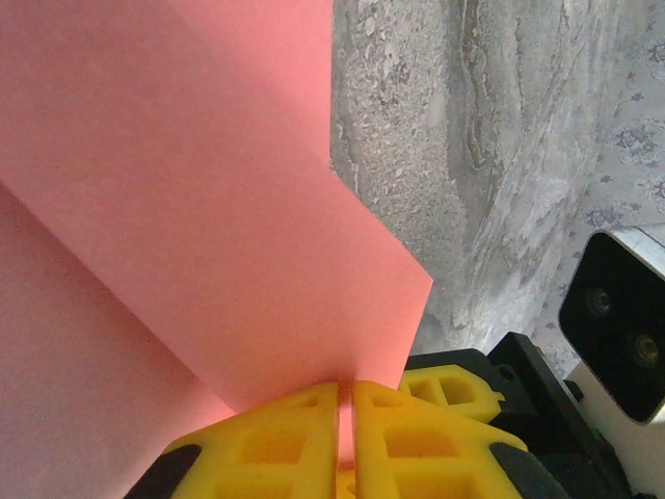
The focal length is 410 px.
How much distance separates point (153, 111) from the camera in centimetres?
6.3

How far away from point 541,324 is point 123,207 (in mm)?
676

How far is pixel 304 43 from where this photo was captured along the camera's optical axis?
0.274 feet

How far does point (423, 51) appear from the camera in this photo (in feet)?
0.39

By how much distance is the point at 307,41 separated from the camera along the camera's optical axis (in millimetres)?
84

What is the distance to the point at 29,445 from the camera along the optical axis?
0.07m

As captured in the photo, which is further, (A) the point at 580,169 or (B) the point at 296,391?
(A) the point at 580,169

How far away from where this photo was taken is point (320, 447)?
0.204ft

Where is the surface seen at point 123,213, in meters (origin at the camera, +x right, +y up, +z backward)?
(-0.034, 0.006, -0.063)

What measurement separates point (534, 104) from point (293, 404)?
0.22 metres

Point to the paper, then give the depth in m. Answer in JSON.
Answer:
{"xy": [208, 208], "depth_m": 0.072}

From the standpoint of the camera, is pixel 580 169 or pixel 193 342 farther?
pixel 580 169

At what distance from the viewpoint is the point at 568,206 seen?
0.45 metres

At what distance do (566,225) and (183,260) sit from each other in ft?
1.69

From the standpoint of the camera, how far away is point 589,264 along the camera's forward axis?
0.395 ft

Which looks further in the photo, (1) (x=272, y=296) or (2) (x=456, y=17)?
(2) (x=456, y=17)

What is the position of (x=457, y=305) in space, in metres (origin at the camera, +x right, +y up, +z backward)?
(0.069, -0.031, -0.232)

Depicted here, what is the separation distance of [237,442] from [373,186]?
80 millimetres
